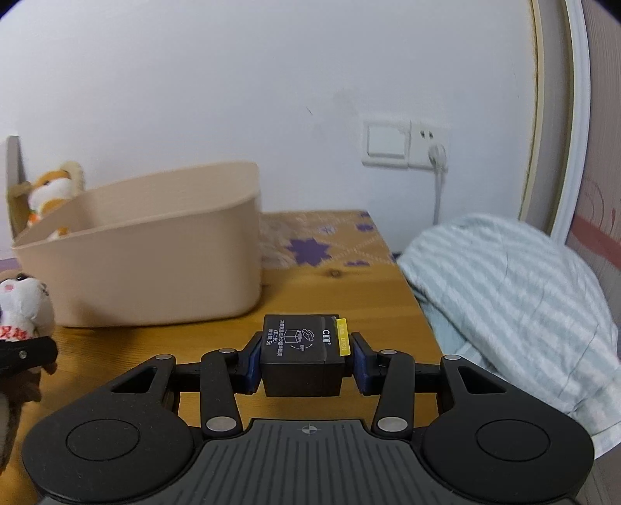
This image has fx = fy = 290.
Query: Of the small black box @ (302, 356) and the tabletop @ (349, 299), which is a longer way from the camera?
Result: The tabletop
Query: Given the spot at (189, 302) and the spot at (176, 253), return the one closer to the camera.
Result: The spot at (176, 253)
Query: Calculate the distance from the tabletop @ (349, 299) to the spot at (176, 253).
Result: 18.1 cm
